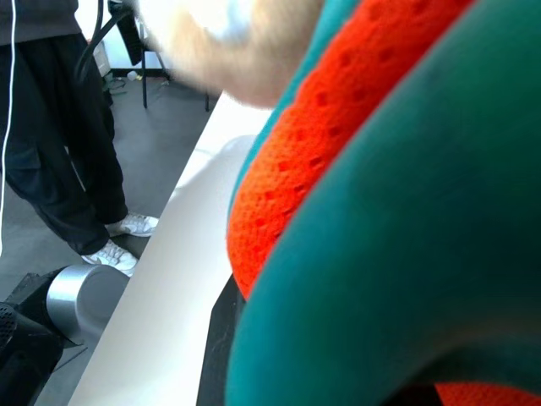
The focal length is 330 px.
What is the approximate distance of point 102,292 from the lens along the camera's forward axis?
0.332 m

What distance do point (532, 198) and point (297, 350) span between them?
0.046 m

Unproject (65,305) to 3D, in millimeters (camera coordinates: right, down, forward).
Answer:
(-186, 96, 303)

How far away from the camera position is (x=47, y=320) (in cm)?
30.3

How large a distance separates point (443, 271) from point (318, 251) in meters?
0.022

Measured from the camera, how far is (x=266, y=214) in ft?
0.211

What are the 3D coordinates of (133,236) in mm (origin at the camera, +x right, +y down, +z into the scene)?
(-480, 122, 1198)

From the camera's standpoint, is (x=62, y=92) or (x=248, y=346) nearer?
(x=248, y=346)

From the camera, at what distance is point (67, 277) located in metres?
0.317

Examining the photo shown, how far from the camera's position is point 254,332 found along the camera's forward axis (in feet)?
0.209

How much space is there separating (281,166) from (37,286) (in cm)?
34.8

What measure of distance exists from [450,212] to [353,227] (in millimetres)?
16

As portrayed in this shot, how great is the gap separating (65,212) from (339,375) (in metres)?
1.051

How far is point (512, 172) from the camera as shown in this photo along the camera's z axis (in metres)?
0.051

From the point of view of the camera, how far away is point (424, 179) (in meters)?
0.054

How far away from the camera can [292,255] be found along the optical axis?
0.198ft

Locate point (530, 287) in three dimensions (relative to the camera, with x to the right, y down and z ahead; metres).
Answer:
(0.047, 0.015, 0.059)

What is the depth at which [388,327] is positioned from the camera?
0.061 m

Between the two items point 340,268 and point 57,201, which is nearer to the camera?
point 340,268

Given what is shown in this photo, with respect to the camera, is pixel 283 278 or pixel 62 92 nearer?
pixel 283 278

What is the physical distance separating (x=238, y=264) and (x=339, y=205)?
0.025m
